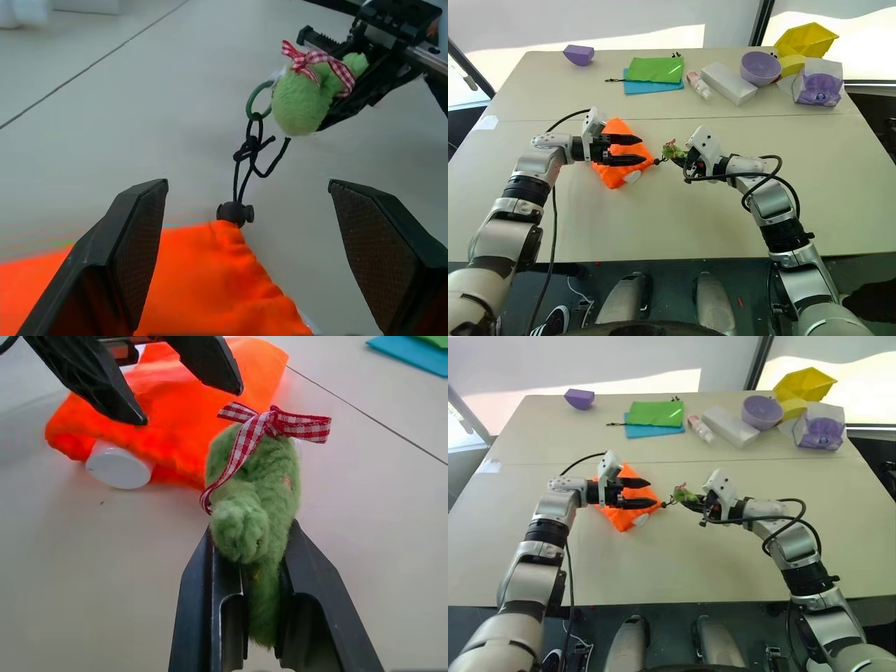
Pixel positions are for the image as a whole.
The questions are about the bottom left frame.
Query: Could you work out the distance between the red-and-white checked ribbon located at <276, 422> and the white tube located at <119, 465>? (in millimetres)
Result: The real-world distance between the red-and-white checked ribbon located at <276, 422> and the white tube located at <119, 465> is approximately 121 millimeters.
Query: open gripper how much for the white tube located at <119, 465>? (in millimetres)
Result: A grasp on the white tube located at <119, 465> requires a jaw opening of about 39 millimeters.
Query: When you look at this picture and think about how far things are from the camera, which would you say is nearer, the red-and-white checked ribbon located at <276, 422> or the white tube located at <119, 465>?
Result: In the depth comparison of the red-and-white checked ribbon located at <276, 422> and the white tube located at <119, 465>, the closer one is the red-and-white checked ribbon.
